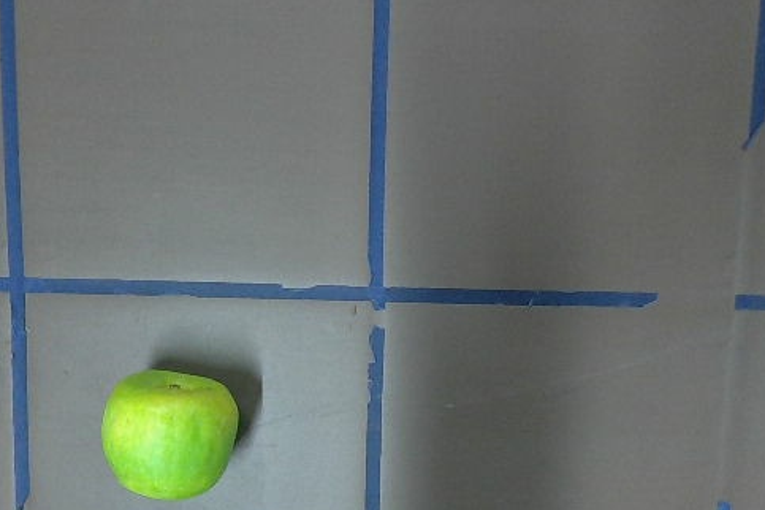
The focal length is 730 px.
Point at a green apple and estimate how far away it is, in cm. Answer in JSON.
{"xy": [170, 423], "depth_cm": 42.3}
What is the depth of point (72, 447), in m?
0.50
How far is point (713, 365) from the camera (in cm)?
48.7
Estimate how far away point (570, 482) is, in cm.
49.6
